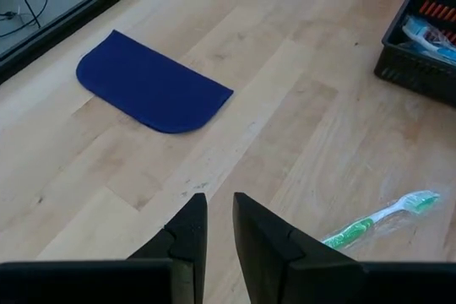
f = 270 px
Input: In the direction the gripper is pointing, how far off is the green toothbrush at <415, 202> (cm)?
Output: Roughly 12.7 cm ahead of the tips.
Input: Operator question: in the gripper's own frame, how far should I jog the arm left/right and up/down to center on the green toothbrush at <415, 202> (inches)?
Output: The gripper should go 7.8 in to the right and 2.9 in down.
